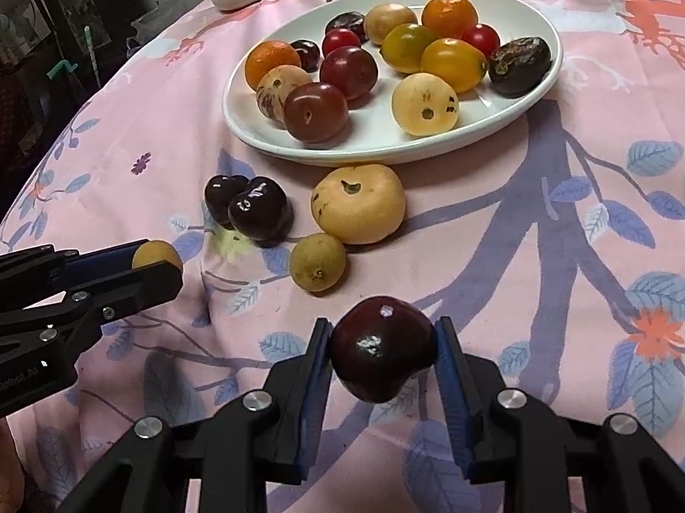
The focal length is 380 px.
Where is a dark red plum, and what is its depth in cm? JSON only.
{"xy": [382, 347], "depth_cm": 10.7}
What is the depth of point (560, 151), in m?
0.200
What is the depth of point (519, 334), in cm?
14.9
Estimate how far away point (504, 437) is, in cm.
6.8
